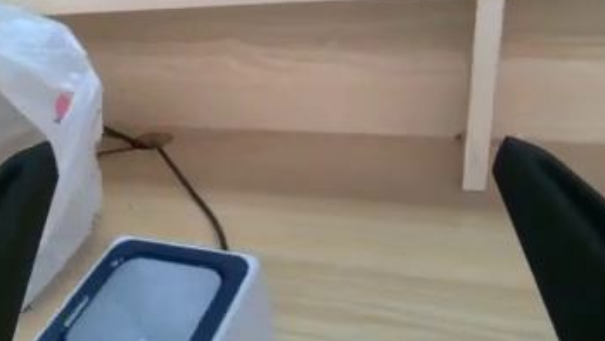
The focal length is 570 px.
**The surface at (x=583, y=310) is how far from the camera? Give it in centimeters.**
9.7 cm.

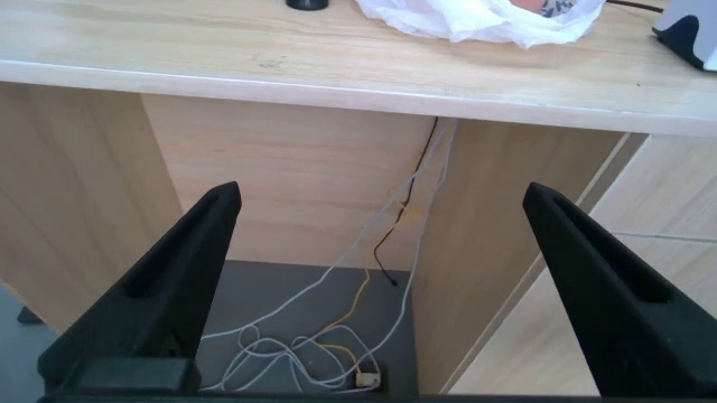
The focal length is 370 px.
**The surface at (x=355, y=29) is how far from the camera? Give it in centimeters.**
38.6 cm.

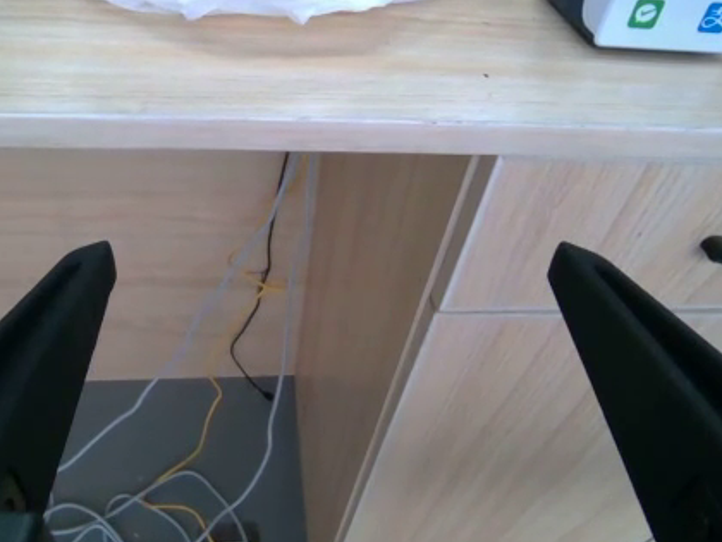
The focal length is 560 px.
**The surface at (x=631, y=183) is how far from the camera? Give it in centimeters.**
35.4 cm.

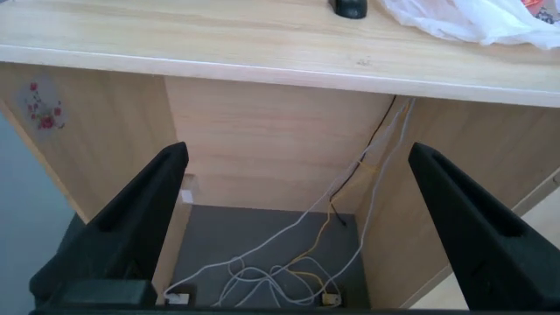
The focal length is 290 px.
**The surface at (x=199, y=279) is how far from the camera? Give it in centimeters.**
107.0 cm.

